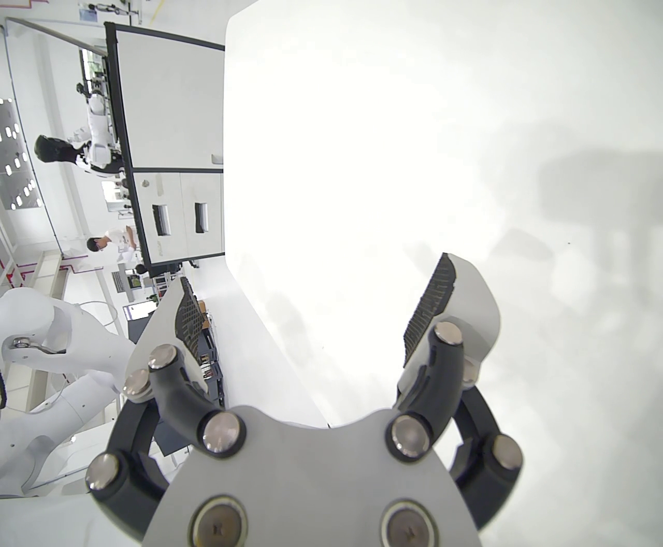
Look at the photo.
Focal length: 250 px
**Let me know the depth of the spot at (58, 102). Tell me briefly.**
In this image, the depth of the spot at (58, 102) is roughly 4.270m.

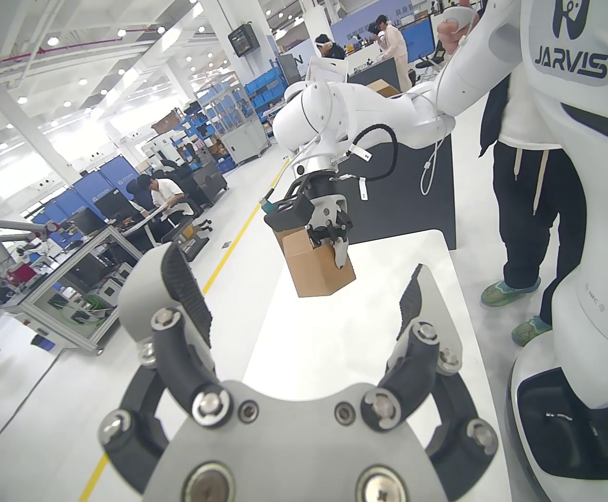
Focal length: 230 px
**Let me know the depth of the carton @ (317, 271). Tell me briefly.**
In this image, the depth of the carton @ (317, 271) is roughly 0.383m.

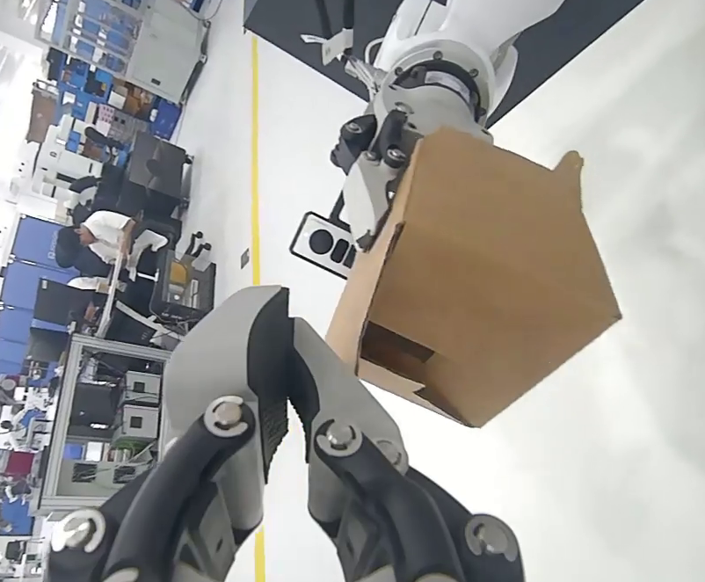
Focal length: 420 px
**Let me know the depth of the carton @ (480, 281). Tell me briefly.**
In this image, the depth of the carton @ (480, 281) is roughly 0.153m.

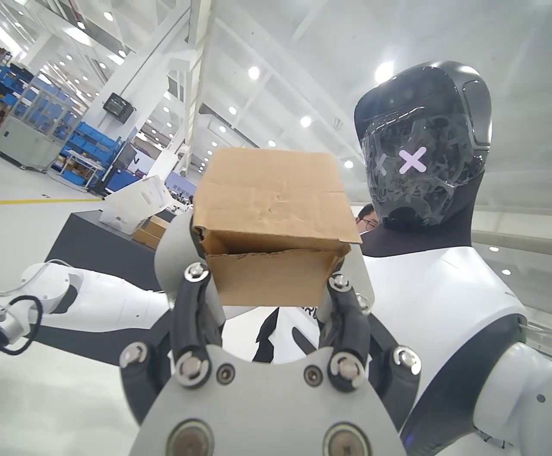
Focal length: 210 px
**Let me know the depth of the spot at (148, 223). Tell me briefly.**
In this image, the depth of the spot at (148, 223) is roughly 1.164m.

